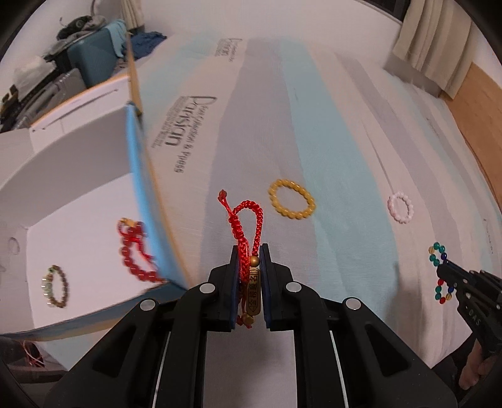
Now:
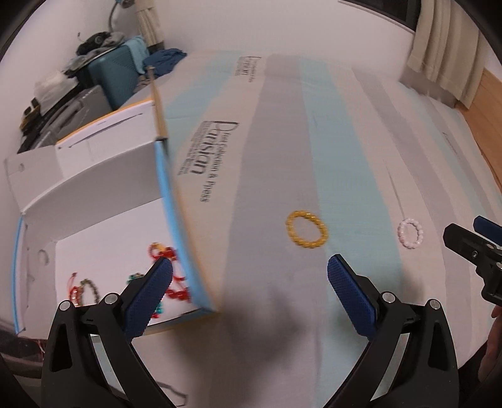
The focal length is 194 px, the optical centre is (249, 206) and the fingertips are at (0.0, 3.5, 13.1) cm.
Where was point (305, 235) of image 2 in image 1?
[290, 205]
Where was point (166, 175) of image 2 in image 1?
[136, 139]
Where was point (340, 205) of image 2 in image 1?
[326, 176]
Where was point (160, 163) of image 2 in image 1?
[130, 127]
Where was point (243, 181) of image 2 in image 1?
[220, 151]
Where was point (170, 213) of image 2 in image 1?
[138, 180]
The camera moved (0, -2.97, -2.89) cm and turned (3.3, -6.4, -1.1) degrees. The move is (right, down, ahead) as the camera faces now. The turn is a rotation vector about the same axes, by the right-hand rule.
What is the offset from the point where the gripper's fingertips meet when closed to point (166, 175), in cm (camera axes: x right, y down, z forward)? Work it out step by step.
Match in image 1: (136, 139)
Lens distortion: too large to triangulate
Estimated depth ≈ 21.1 cm
Right of the camera ≈ -9.7 cm
Down from the camera ≈ -3.6 cm
Offset = (right, down, depth) - fingertips = (-9.7, -3.6, 21.1) - (0.0, 3.5, 13.1) = (-9.7, -7.1, 8.0) cm
Would the fingertips close on that exact spot? no
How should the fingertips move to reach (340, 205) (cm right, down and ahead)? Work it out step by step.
Match in image 1: (326, 176)
Lens distortion: too large to triangulate
Estimated depth ≈ 32.0 cm
Right of the camera ≈ 16.3 cm
Down from the camera ≈ -0.1 cm
Offset = (right, down, depth) - fingertips = (16.3, -0.1, 32.0) - (0.0, 3.5, 13.1) = (16.3, -3.6, 18.9) cm
Would the fingertips close on that exact spot? no
